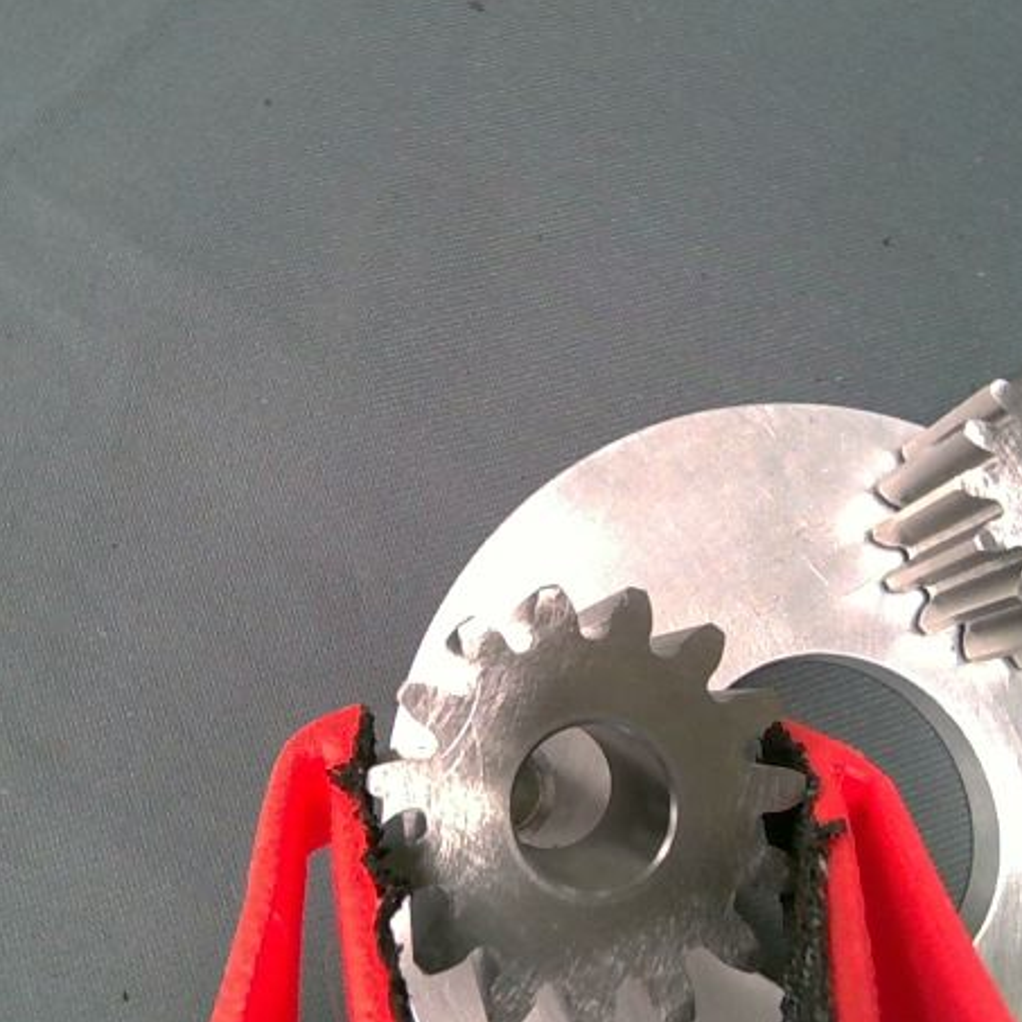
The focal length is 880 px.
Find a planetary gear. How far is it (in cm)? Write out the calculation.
Location: (580, 840)
Opposite edges: (535, 593), (636, 977)
Apparent size = √((636 − 535)² + (977 − 593)²) = 397 px
True size ≈ 3.6 cm
Distance from the camera = focal length × true size ÷ apparent size = 880 × 3.6 ÷ 397 = 8.0 cm
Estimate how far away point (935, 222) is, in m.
0.170
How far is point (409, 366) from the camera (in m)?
0.155
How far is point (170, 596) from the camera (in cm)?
14.2
